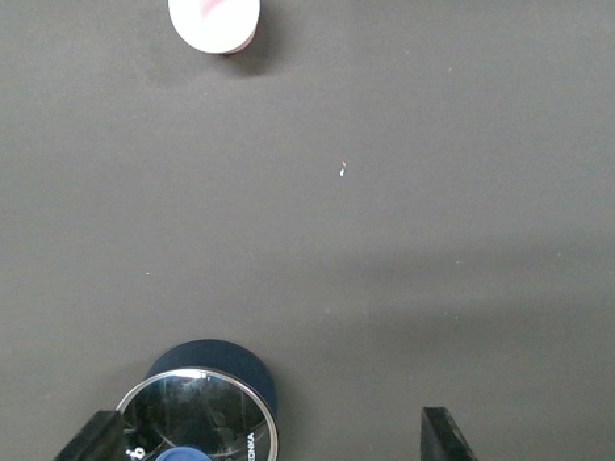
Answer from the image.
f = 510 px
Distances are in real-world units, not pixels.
the spot at (358,191) / the spot at (71,351) distance	15 inches
depth reading for the spot at (467,181)	21 inches
sensor-to-spot at (574,47) distance	20 inches
the spot at (376,307) to the spot at (61,230) straight line	14 inches
the spot at (358,191) observed depth	21 inches
